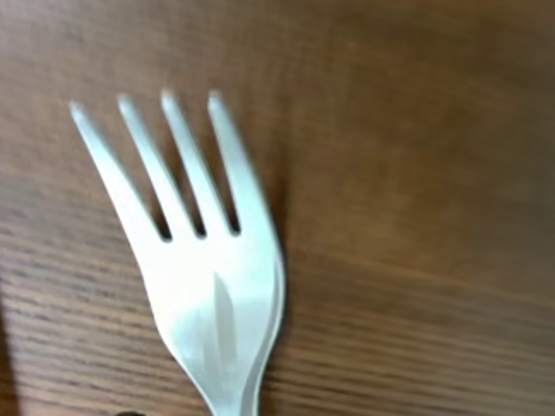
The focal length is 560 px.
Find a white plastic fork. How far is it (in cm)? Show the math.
Pixel: (213, 274)
Opposite edges: (160, 333), (282, 284)
Apparent size = √((282 − 160)² + (333 − 284)²) = 131 px
Actual size ≈ 2.7 cm
Depth = focal length × actual size ÷ apparent size = 560 × 2.7 ÷ 131 = 11.5 cm
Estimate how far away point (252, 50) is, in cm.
9.5
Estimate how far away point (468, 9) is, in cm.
9.6
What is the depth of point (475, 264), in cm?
11.6
